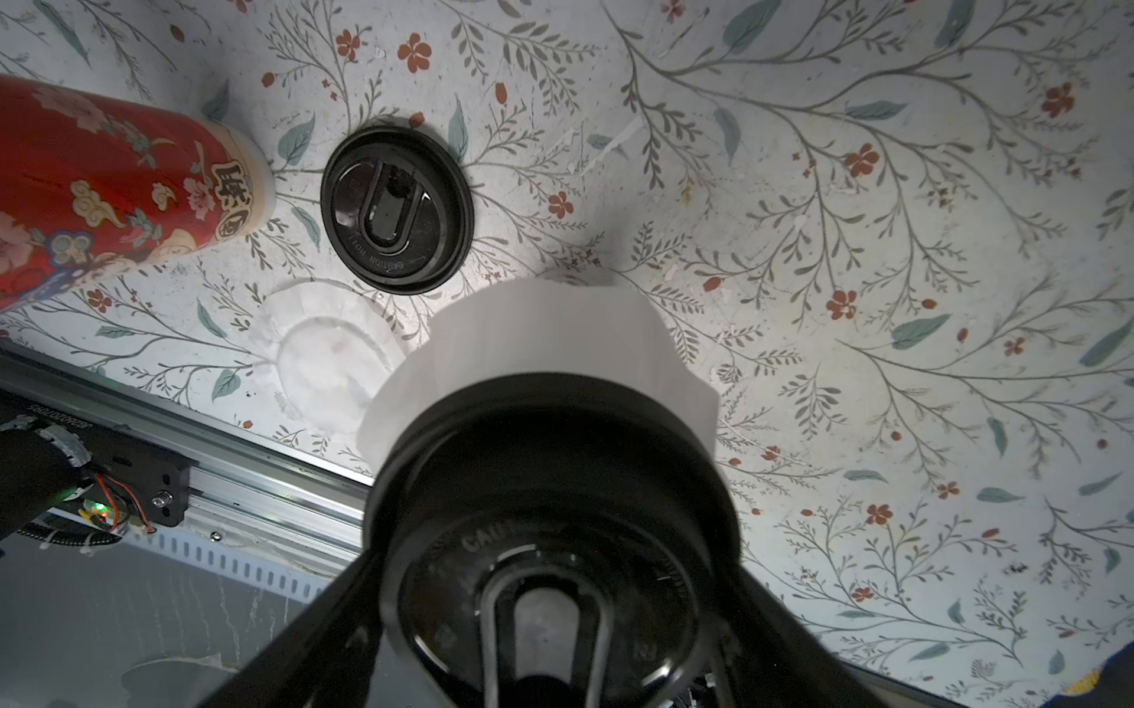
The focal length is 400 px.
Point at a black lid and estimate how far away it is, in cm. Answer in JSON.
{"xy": [396, 200], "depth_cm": 21.9}
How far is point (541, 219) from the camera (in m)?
0.24
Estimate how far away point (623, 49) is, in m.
0.20
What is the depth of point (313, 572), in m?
0.36
